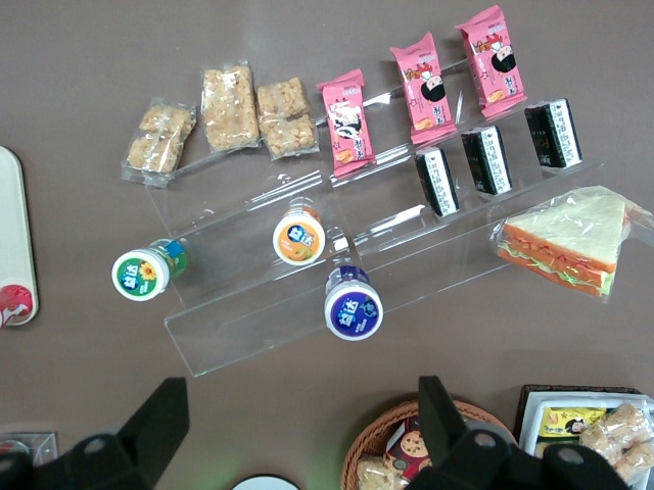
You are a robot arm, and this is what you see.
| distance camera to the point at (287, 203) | 57 cm |
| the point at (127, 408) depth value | 64 cm |
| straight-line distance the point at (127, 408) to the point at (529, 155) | 74 cm |
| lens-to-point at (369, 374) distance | 64 cm |
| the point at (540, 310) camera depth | 63 cm |
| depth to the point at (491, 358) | 64 cm |
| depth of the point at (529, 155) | 56 cm |
